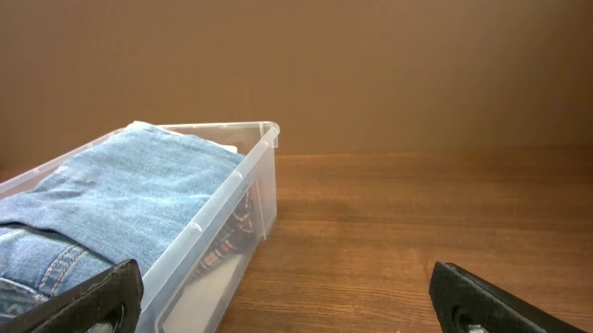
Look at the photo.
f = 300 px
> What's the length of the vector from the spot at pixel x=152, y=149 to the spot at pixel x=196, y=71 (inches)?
I get 12.7 inches.
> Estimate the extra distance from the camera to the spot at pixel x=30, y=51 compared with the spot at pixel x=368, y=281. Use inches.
Estimated 12.1 inches.
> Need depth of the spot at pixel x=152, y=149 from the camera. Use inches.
Looks like 12.7 inches.
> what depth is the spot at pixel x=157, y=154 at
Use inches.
Estimated at 12.5 inches.
